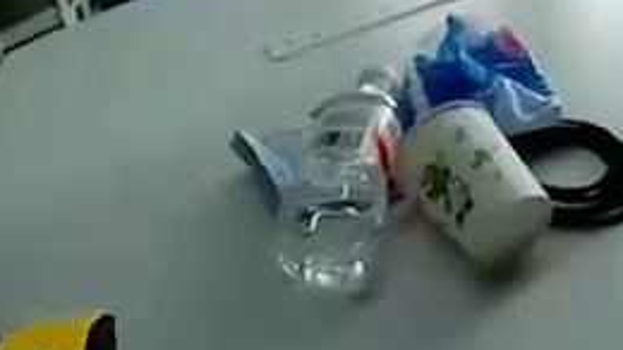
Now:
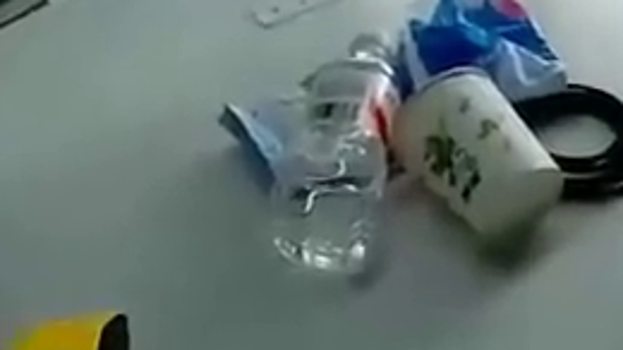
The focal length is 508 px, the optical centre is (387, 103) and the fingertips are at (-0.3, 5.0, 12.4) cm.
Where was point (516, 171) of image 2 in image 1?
[506, 199]
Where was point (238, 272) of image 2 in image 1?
[243, 292]
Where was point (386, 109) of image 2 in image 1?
[388, 138]
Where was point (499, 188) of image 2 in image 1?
[490, 214]
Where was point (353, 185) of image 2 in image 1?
[354, 209]
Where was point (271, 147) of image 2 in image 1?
[280, 172]
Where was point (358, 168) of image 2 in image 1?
[360, 193]
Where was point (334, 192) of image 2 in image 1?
[336, 215]
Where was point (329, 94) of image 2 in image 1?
[334, 123]
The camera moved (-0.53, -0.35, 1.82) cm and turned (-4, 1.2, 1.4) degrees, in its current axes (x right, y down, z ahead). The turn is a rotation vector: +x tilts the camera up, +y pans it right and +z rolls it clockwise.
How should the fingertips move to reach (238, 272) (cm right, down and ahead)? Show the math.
Match in image 1: (243, 292)
Lens distortion: too large to triangulate
Depth: about 27.4 cm
Right of the camera: about -8.7 cm
Down from the camera: about 9.7 cm
Offset = (right, down, depth) - fingertips = (-8.7, 9.7, 27.4) - (-0.3, 5.0, 12.4) = (-8.4, 4.7, 15.0) cm
Between the fingers? no
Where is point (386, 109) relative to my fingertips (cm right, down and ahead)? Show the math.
Match in image 1: (388, 138)
Lens distortion: small
Corrected for the turn = (388, 138) rotated by (4, -1.2, -1.4) degrees = (378, 103)
Disparity in x = 378 - 386 = -8 px, too small to triangulate
Depth: about 29.6 cm
Right of the camera = (x - centre x) * depth / focal length = (386 - 387) * 29.6 / 508 = -0.1 cm
Down from the camera = (y - centre y) * depth / focal length = (109 - 103) * 29.6 / 508 = 0.3 cm
Offset = (right, down, depth) - fingertips = (-0.1, 0.3, 29.6) - (-0.3, 5.0, 12.4) = (0.2, -4.7, 17.2) cm
Between the fingers? no
